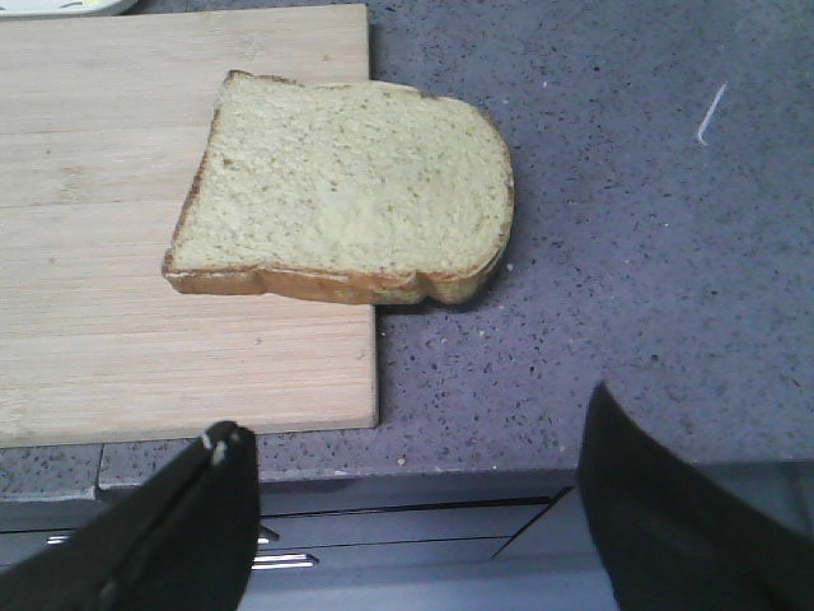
Gripper needs to go left or right to reach the thick tan brown-crusted bread slice?
Answer:
Looks like left.
Which one, up or down in the camera frame, makes the tool point straight at the thick tan brown-crusted bread slice?
Answer:
Shift up, then it points at the thick tan brown-crusted bread slice.
How deep is the thick tan brown-crusted bread slice relative to the fingertips, in the gripper's pointing direction? Report lengths in cm.
Answer:
Approx. 17.5 cm.
